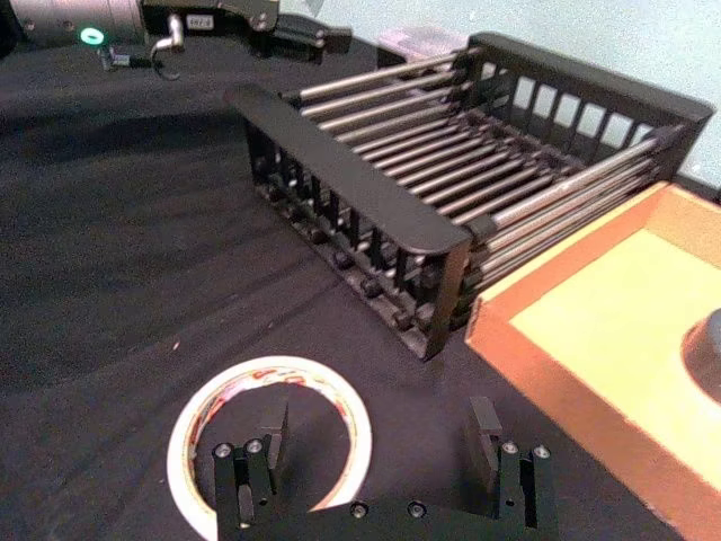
The z-distance from the camera to the point at x=503, y=171 is 0.381 m.
Given the point at x=212, y=25 and the point at x=229, y=362, the farther one from the lens is the point at x=212, y=25.
The point at x=215, y=303 and the point at x=392, y=325 sit about 0.113 m from each other.
From the viewpoint of this photo, the point at x=238, y=424 is 0.223 m away.
The point at x=69, y=116 appears at a camera distance of 0.476 m.
Going straight from the point at x=238, y=424 to the point at x=212, y=25 covers 0.288 m.
Looking through the camera, the point at x=215, y=303 is about 0.282 m away.
